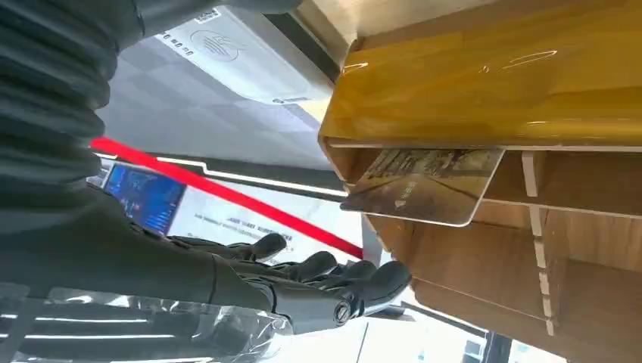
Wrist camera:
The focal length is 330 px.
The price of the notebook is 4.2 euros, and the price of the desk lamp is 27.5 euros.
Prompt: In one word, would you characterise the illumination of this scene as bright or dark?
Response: Bright

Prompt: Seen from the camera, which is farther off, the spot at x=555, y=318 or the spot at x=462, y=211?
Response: spot at x=555, y=318

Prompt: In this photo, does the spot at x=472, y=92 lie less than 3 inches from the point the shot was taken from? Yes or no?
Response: No

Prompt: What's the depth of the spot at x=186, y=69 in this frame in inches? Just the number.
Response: 92.1

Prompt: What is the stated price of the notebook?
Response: 4.2 euros

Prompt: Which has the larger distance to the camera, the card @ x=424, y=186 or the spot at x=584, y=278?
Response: spot at x=584, y=278

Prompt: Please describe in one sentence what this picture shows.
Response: A black robotic hand with jointed fingers is positioned near a wooden structure from which a glossy, reflective card protrudes, with a white box and a display screen also in view.

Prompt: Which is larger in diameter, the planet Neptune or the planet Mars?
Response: Neptune is larger in diameter than Mars.

